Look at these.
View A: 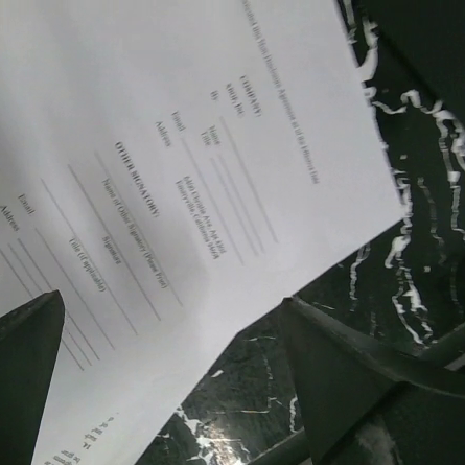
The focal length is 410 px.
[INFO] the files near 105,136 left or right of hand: Left
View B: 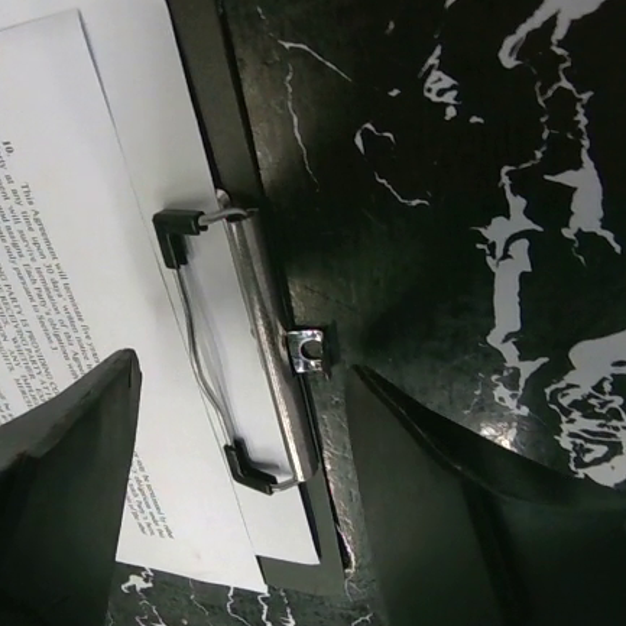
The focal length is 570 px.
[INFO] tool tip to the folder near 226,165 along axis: 1.3 inches
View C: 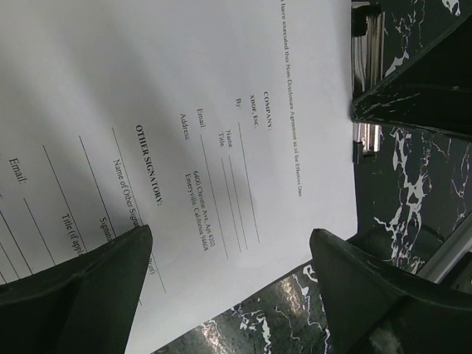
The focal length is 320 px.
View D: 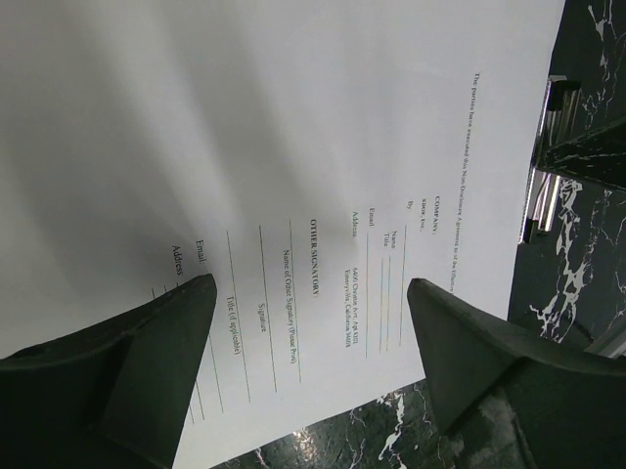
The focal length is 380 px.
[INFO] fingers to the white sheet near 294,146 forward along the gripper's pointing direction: 1.7 inches
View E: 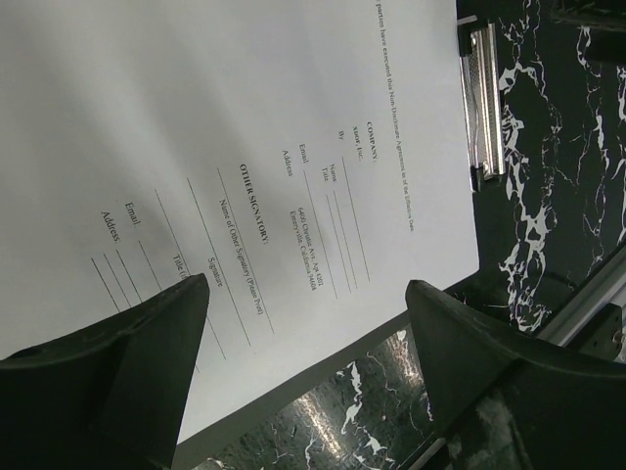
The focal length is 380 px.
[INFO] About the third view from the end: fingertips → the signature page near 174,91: 2.7 inches
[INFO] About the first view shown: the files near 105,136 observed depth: 7.1 inches
